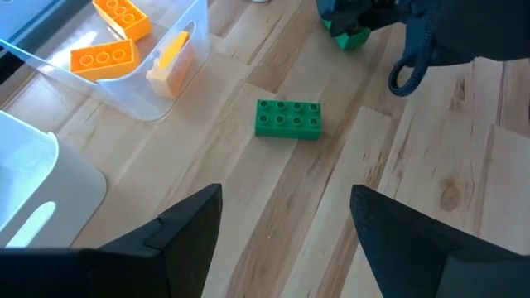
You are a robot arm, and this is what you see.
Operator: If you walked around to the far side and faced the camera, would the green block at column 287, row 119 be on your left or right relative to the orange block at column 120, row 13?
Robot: left
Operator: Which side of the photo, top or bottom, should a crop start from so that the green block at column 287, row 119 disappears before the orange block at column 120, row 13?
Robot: bottom
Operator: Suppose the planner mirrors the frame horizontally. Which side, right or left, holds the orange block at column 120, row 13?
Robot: right
